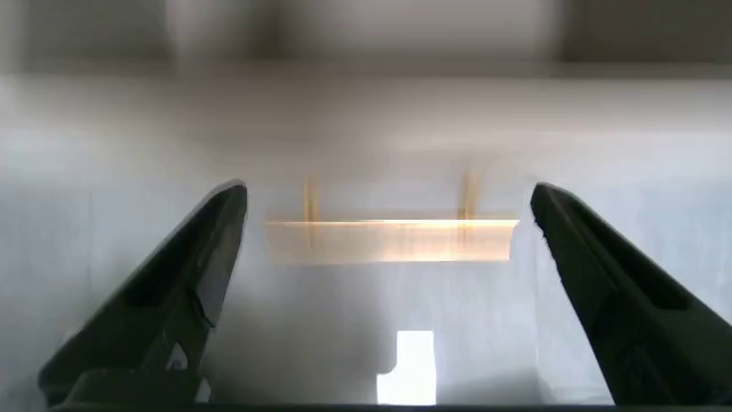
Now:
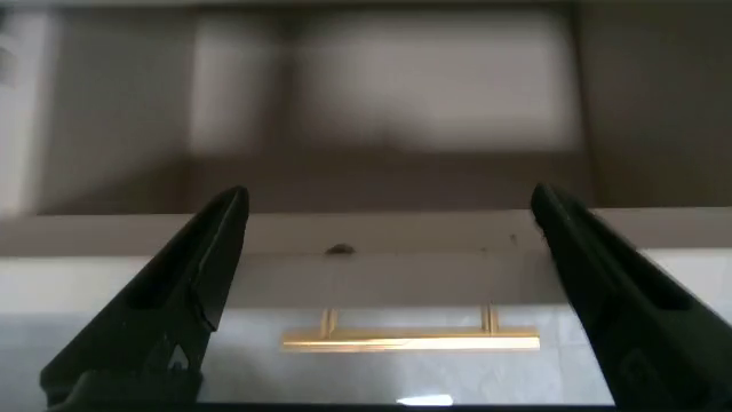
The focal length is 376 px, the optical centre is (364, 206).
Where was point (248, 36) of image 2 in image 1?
out of view
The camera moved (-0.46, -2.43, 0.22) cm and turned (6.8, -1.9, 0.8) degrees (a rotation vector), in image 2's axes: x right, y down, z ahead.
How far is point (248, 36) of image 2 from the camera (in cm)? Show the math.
Same point in image 1: out of view, so can't triangulate
Depth ≈ 32.4 cm
